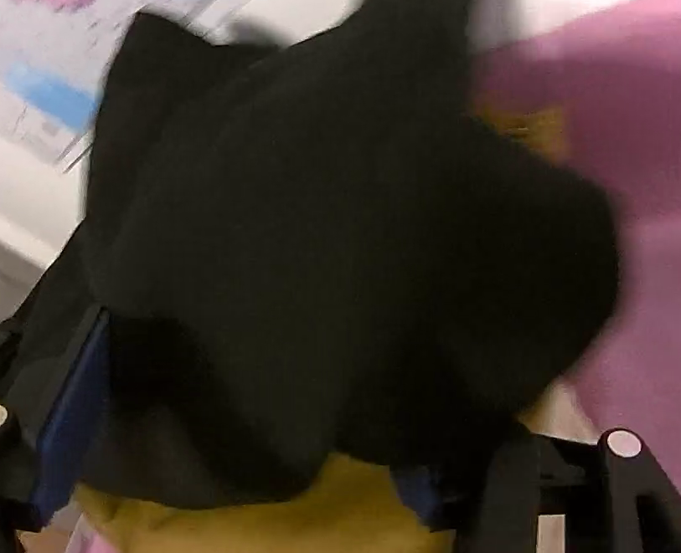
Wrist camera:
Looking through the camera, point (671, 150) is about 17.5 centimetres away.
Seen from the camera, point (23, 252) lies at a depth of 114.0 centimetres.
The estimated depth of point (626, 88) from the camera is 17.9 centimetres.
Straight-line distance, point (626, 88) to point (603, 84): 1.1 centimetres.
